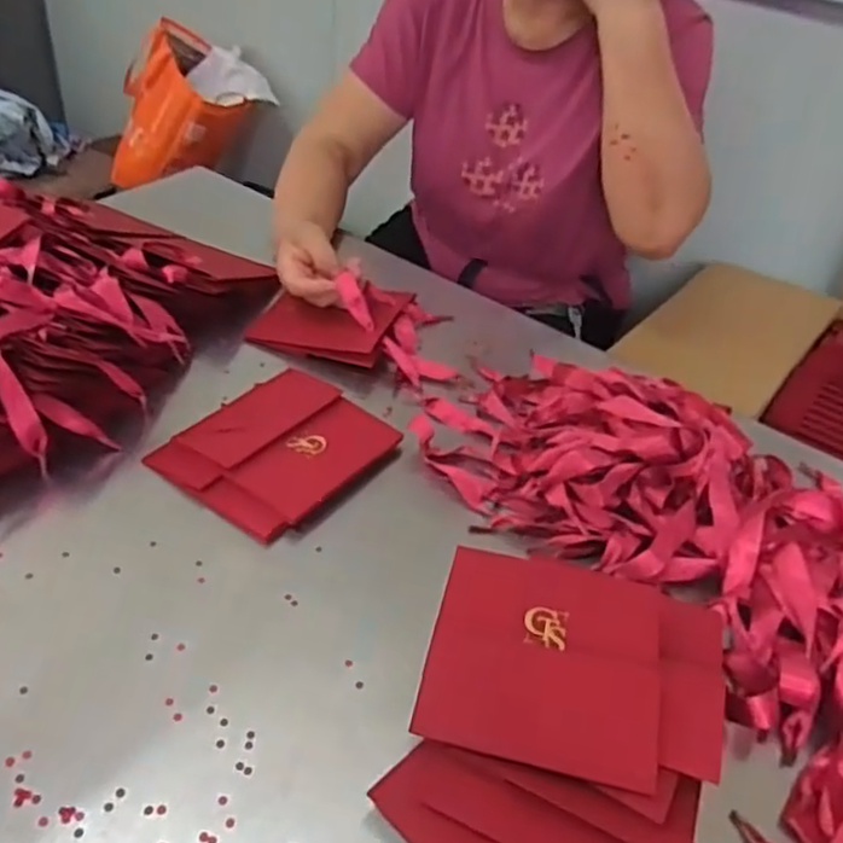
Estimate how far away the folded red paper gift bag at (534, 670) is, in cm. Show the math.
Edge pixels: (430, 638), (660, 697)
True size ≈ 15.0 cm
Size in pixels = sqrt((660 - 430)^2 + (697 - 638)^2) = 237 px
Focal length ≈ 780 px
Depth = focal length * true size / size in pixels = 780 * 15.0 / 237 = 49.4 cm
